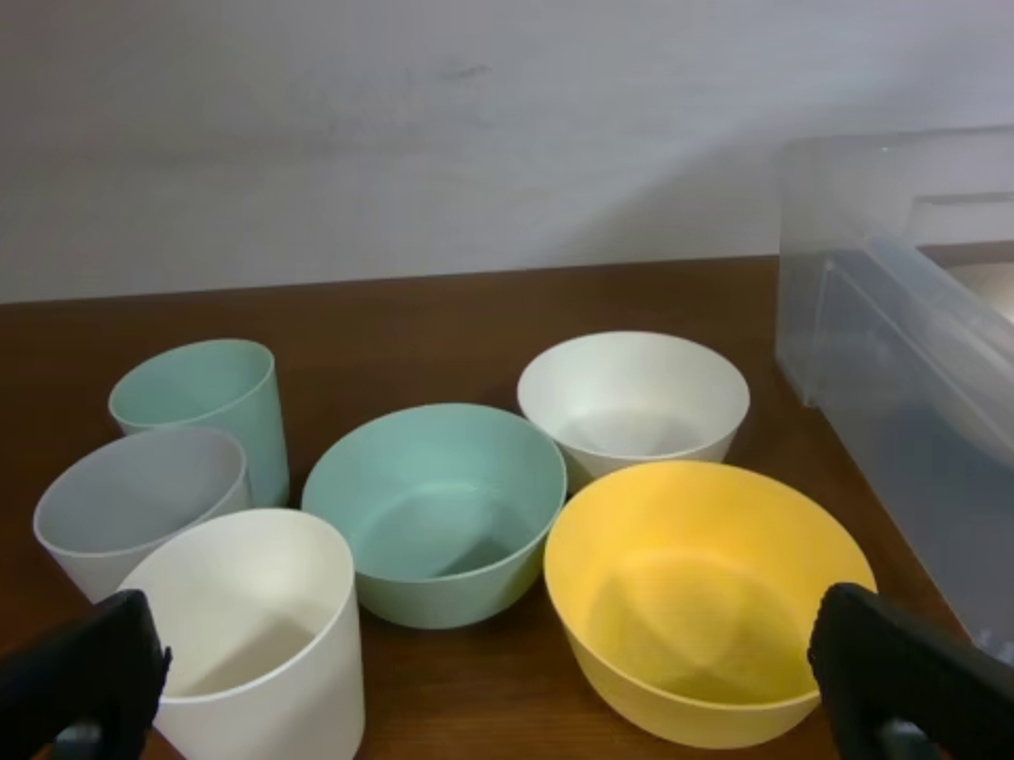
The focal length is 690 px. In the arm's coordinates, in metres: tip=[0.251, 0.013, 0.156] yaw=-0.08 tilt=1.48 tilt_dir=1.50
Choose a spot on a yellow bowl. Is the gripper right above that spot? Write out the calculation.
Yellow bowl: at (696, 558)
Where the gripper would land: below the image
Error right in the image ≈ 0.081 m
Error up in the image ≈ 0.163 m
Image right, in the arm's axes = (cos(yaw), sin(yaw)) = (cos(-0.08), sin(-0.08)) = (0.997, -0.080)
Image up, in the arm's axes = (-sin(yaw), cos(yaw)) = (0.080, 0.997)
Move = error right × image right + error up × image up = 0.081 × (0.997, -0.080) + 0.163 × (0.080, 0.997) = (0.094, 0.156) m
New position = tip + move = (0.251, 0.013) + (0.094, 0.156) = (0.345, 0.169) m
Distance to move = √(0.094² + 0.156²) = 0.182 m
Lined up (within 0.02 m)? 0.182 ≥ 0.02, so no
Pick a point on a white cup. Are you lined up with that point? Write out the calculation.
White cup: at (161, 482)
Where the gripper would land: below the image
Error right in the image ≈ -0.154 m
Error up in the image ≈ 0.167 m
Image right, in the arm's axes = (cos(yaw), sin(yaw)) = (cos(-0.08), sin(-0.08)) = (0.997, -0.080)
Image up, in the arm's axes = (-sin(yaw), cos(yaw)) = (0.080, 0.997)
Move = error right × image right + error up × image up = -0.154 × (0.997, -0.080) + 0.167 × (0.080, 0.997) = (-0.140, 0.179) m
New position = tip + move = (0.251, 0.013) + (-0.140, 0.179) = (0.111, 0.192) m
Distance to move = √((-0.140)² + 0.179²) = 0.227 m
Lined up (within 0.02 m)? 0.227 ≥ 0.02, so no
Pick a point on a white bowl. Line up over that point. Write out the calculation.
White bowl: at (634, 397)
Where the gripper would land: below the image
Error right in the image ≈ 0.073 m
Error up in the image ≈ 0.287 m
Image right, in the arm's axes = (cos(yaw), sin(yaw)) = (cos(-0.08), sin(-0.08)) = (0.997, -0.080)
Image up, in the arm's axes = (-sin(yaw), cos(yaw)) = (0.080, 0.997)
Move = error right × image right + error up × image up = 0.073 × (0.997, -0.080) + 0.287 × (0.080, 0.997) = (0.096, 0.280) m
New position = tip + move = (0.251, 0.013) + (0.096, 0.280) = (0.347, 0.293) m
Distance to move = √(0.096² + 0.280²) = 0.296 m
Lined up to begin with (within 0.02 m)? 0.296 ≥ 0.02, so no
